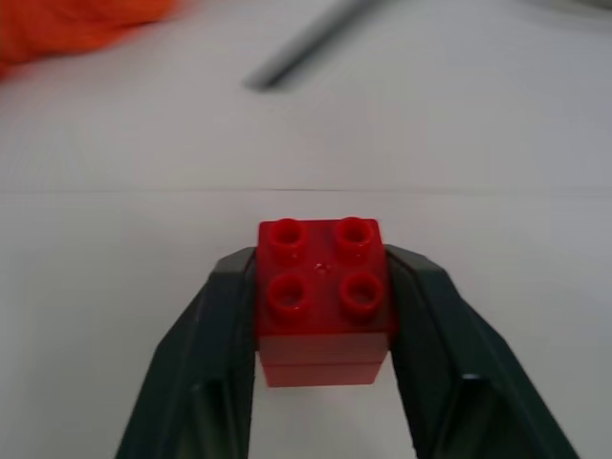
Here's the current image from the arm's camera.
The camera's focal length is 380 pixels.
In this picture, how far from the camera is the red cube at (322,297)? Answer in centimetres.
about 8.1 cm
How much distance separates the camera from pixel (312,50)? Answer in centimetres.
about 26.0 cm
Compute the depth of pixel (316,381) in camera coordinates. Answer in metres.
about 0.096 m
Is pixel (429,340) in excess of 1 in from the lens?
yes
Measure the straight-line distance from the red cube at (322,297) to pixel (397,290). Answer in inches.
about 0.6 in
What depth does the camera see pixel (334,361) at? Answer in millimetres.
about 89 mm
